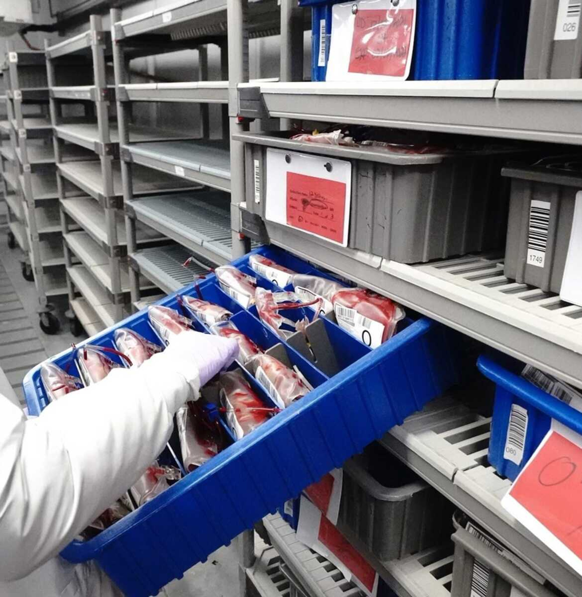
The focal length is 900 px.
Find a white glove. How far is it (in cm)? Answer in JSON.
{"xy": [201, 354], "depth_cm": 179.2}
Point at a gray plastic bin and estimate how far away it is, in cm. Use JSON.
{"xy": [405, 197], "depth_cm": 170.2}
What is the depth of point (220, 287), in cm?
207.3
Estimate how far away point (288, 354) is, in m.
1.833
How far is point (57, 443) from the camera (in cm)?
158.3
